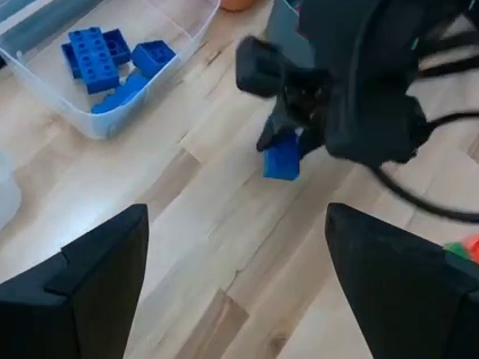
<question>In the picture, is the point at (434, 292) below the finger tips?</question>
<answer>yes</answer>
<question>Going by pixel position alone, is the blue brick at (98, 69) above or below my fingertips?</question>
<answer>above</answer>
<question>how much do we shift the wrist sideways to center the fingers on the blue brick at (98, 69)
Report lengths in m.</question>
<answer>left: 0.112 m</answer>
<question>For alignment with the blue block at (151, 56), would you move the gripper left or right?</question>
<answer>left</answer>
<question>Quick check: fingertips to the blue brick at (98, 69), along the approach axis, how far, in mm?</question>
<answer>approx. 270 mm</answer>
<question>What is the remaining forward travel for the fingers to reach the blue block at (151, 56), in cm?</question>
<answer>approx. 31.2 cm</answer>
